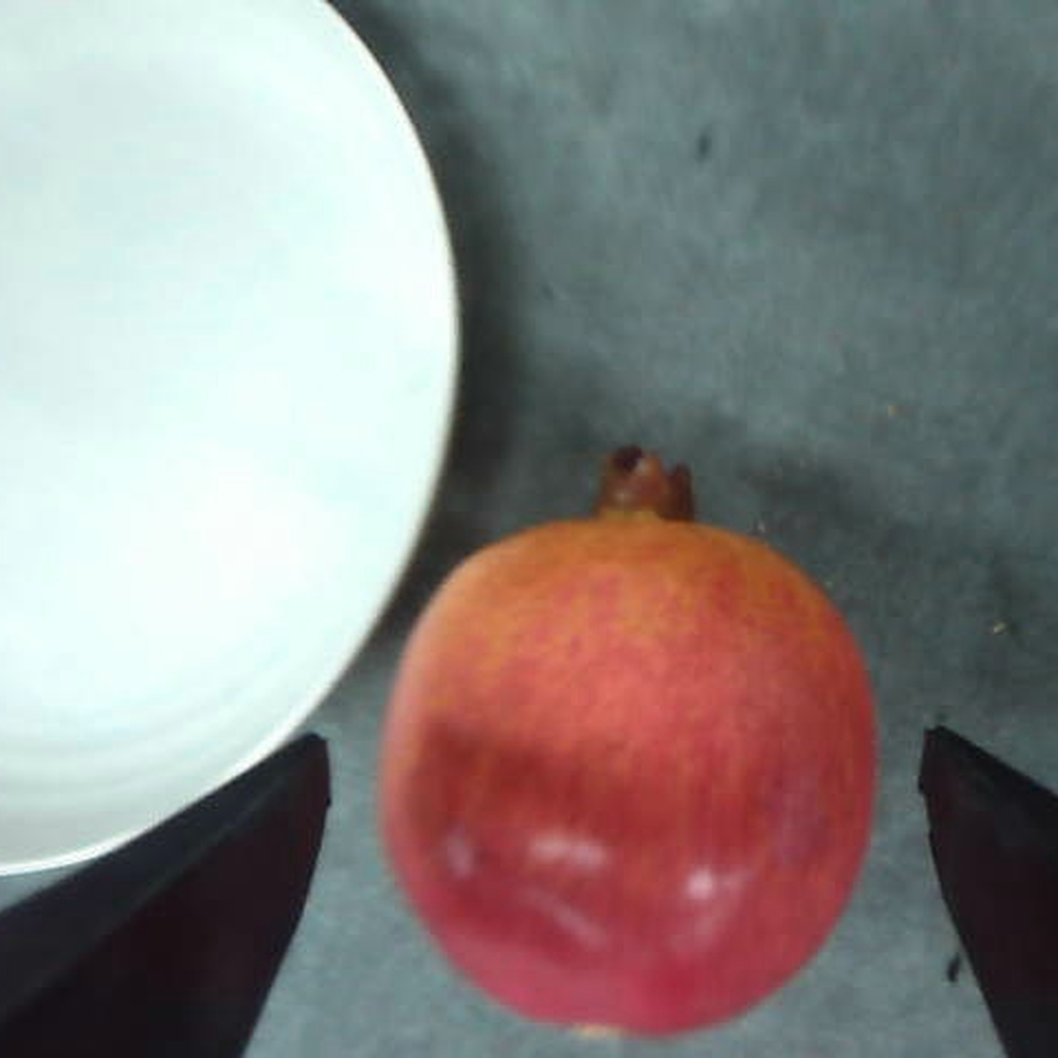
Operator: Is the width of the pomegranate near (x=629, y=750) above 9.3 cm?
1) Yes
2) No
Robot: 2)
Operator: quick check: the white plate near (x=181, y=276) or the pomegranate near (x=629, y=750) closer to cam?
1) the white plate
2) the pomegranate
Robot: 2)
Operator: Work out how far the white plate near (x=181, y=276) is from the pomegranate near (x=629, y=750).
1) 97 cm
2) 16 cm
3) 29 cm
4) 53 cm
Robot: 2)
